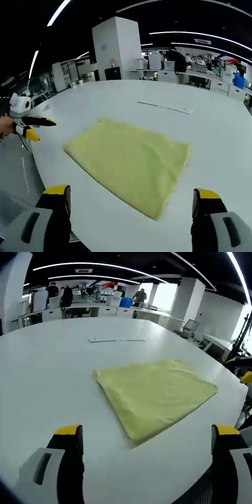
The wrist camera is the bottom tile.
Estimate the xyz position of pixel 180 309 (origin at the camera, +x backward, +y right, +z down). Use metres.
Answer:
(-3.613, 2.039, -2.756)

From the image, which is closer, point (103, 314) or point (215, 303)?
point (103, 314)

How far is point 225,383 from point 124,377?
46.8 cm

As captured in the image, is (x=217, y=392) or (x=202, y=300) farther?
(x=202, y=300)

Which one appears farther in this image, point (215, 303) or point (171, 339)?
point (215, 303)

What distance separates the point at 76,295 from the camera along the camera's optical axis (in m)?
2.705

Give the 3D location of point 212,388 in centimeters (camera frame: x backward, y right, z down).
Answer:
(-33.7, 31.6, 4.2)

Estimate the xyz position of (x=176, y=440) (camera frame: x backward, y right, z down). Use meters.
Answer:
(-0.188, 0.094, 0.125)

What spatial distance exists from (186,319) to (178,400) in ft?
15.400

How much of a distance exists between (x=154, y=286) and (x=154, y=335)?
6.944 meters

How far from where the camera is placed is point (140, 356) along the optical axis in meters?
0.433

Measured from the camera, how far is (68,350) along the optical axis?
0.398 metres

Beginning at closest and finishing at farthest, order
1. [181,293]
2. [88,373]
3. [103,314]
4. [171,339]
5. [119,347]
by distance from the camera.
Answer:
1. [88,373]
2. [119,347]
3. [171,339]
4. [103,314]
5. [181,293]

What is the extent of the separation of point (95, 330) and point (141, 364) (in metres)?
0.410

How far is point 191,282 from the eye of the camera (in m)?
2.770

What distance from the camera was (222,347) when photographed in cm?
149.1

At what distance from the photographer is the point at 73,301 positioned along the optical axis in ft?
8.961

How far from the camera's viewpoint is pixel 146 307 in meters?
3.981

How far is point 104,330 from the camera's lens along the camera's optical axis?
0.629m

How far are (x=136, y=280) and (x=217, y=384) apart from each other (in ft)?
27.138

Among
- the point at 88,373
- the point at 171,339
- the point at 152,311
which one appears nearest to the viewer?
the point at 88,373

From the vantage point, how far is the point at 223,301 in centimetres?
267.5

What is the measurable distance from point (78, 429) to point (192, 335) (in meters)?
3.464
